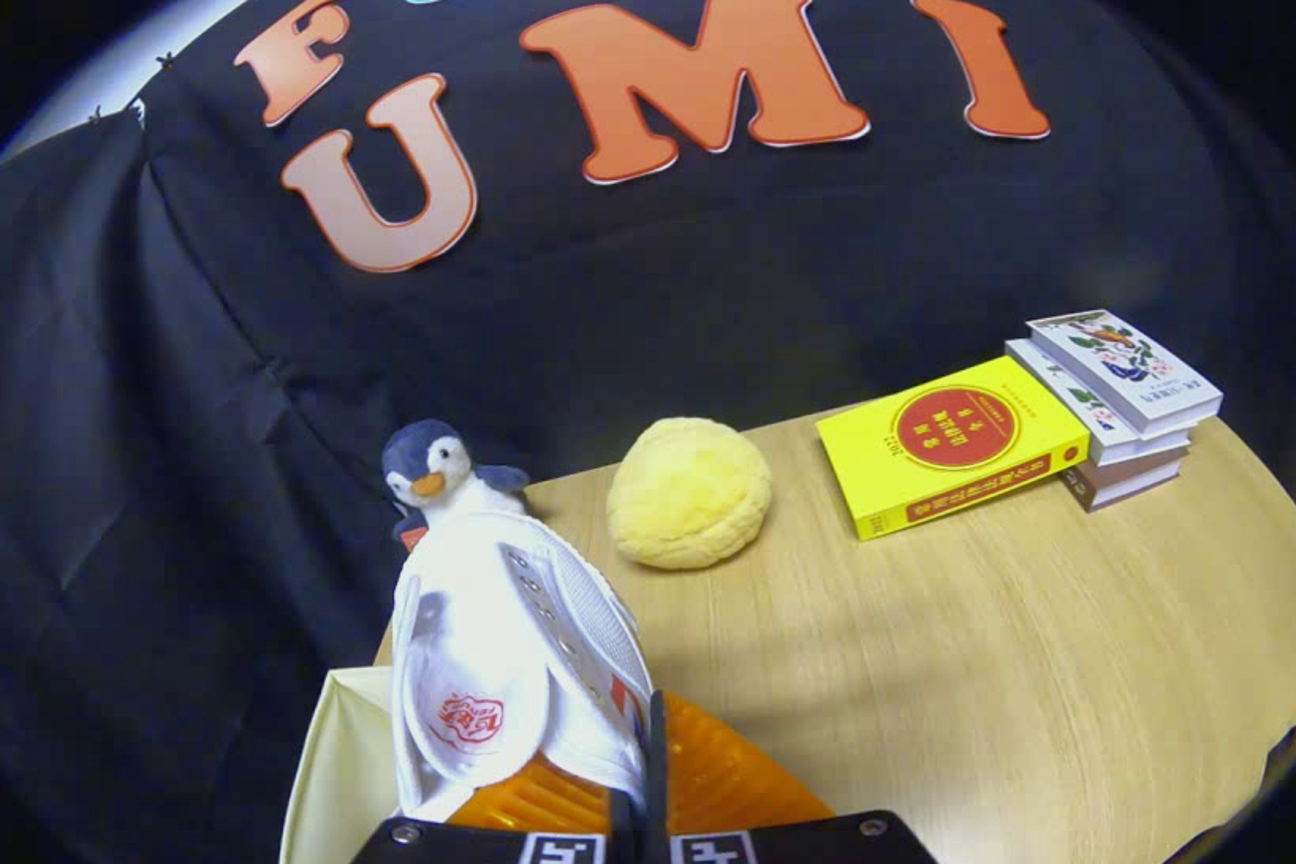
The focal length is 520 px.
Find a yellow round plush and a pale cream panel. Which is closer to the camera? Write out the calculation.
Yellow round plush: pixel (692, 492), depth: about 45.7 cm
Pale cream panel: pixel (328, 812), depth: about 25.3 cm
Depths: 25.3 < 45.7
Closer: pale cream panel
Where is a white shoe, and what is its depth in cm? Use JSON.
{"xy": [519, 654], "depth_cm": 12.6}
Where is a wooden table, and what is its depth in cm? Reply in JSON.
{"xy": [1030, 685], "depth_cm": 28.0}
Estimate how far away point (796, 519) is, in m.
0.51
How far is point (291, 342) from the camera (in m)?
0.74
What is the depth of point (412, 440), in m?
0.51
